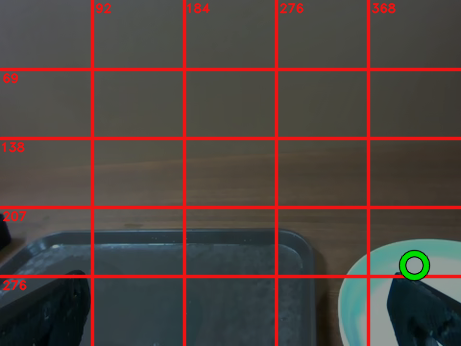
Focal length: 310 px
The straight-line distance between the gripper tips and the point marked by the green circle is 27 centimeters.
